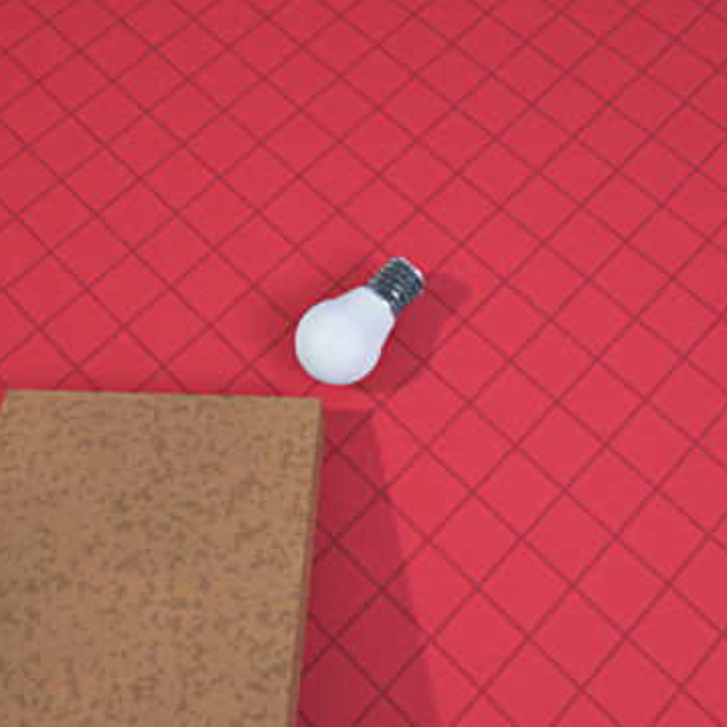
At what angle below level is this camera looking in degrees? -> roughly 71 deg
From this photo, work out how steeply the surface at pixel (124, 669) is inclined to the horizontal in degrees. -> roughly 16 deg
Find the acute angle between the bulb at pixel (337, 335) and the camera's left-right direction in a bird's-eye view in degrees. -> roughly 46 deg
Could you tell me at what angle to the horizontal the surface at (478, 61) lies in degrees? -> roughly 0 deg
